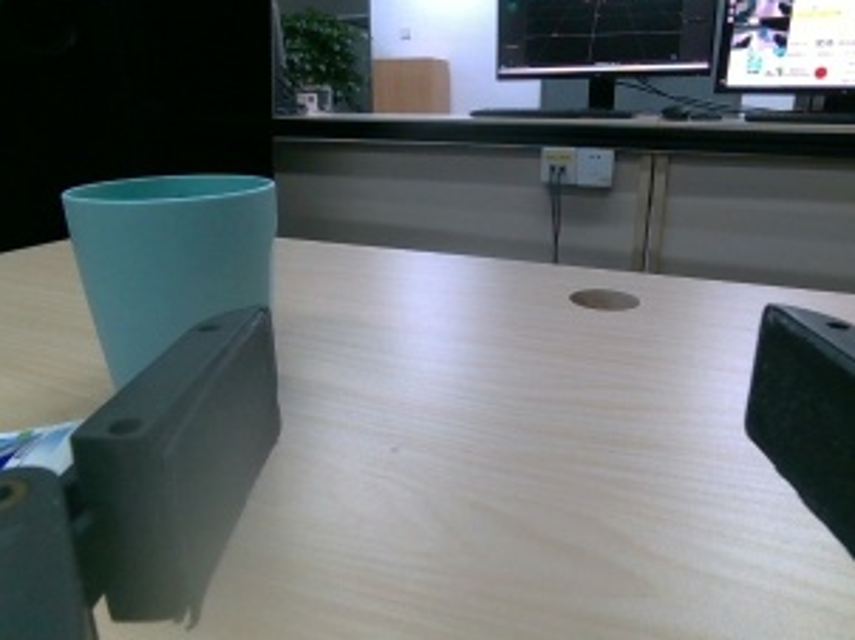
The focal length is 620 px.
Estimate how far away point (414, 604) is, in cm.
17.4
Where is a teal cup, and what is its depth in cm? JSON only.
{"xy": [171, 233], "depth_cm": 23.3}
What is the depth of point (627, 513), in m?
0.213
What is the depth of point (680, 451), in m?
0.250
